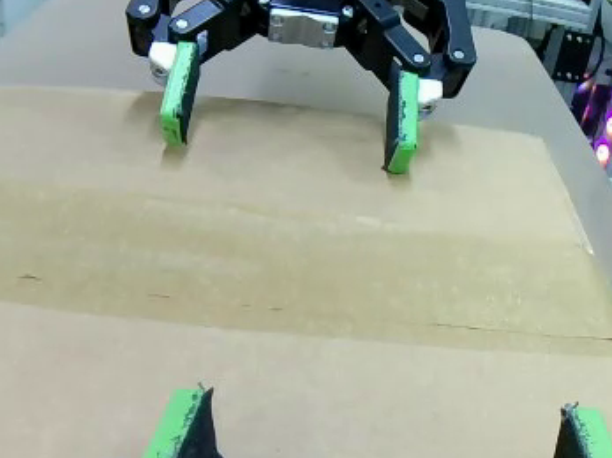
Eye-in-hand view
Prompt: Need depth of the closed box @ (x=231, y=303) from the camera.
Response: Around 7.2 in.

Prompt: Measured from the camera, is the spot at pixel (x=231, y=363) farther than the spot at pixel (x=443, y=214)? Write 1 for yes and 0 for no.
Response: 0

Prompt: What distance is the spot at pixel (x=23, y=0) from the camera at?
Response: 86.4 in, roughly.

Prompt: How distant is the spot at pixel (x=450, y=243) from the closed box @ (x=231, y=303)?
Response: 3.0 in or so.

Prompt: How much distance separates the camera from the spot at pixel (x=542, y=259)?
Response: Depth: 8.2 in.

